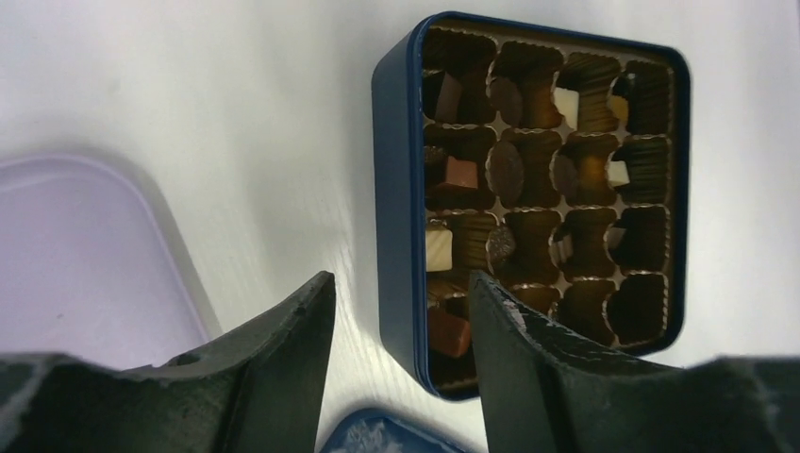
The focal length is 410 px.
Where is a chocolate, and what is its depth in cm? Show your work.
Pixel: (448, 332)
Opposite edges: (449, 314), (449, 356)
Apparent size = 356 − 314 = 42 px
Real size ≈ 2.2 cm
Distance from the camera = focal length × real size / apparent size = 410 × 2.2 / 42 = 21.5 cm
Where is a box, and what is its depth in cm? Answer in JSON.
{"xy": [545, 106], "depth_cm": 23.0}
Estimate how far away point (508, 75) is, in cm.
23.4
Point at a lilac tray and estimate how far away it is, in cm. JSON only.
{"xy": [95, 301], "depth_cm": 18.4}
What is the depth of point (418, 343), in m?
0.192
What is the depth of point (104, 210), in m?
0.183
